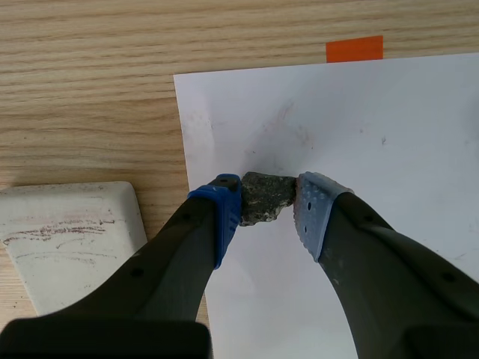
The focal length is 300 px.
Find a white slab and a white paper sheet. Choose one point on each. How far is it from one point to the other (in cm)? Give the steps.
White slab: pixel (68, 239), depth ≈ 12.8 cm
White paper sheet: pixel (374, 149), depth ≈ 11.9 cm
Gap across the image ≈ 13.5 cm
Depth gap = 12.8 − 11.9 = 0.9 cm
Total distance = √(gap across the image² + depth gap²) = √(13.5² + 0.9²) = 13.5 cm
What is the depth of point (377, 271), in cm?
8.3
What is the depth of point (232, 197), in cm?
11.7
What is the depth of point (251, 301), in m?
0.153
